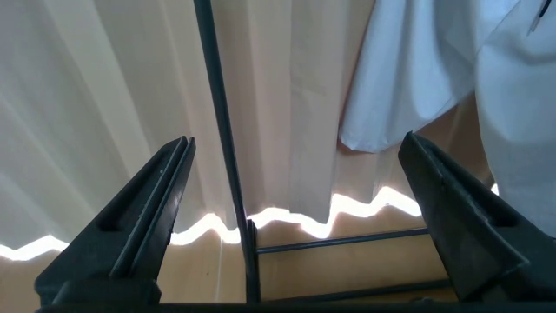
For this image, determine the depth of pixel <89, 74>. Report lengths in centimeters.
60 centimeters

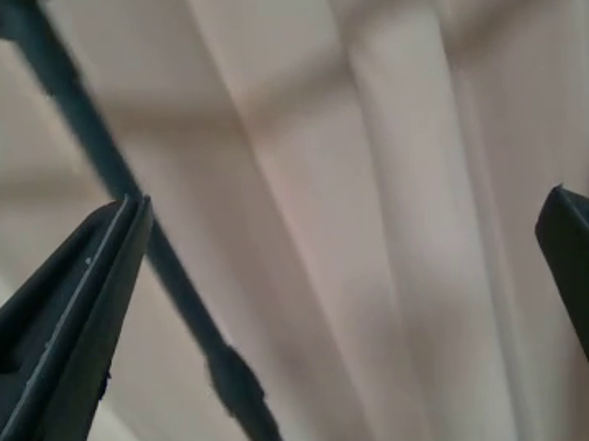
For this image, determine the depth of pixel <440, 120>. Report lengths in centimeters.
44 centimeters

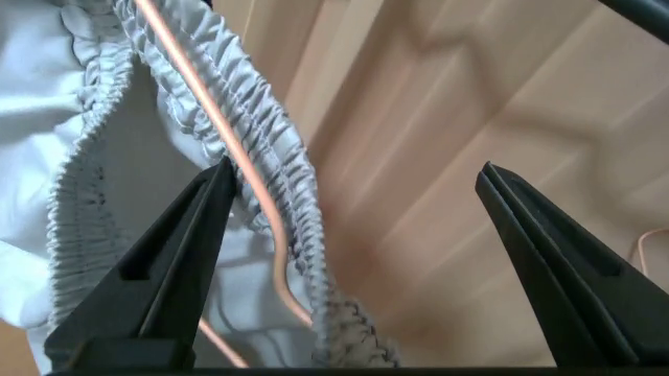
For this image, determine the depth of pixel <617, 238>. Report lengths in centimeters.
48 centimeters

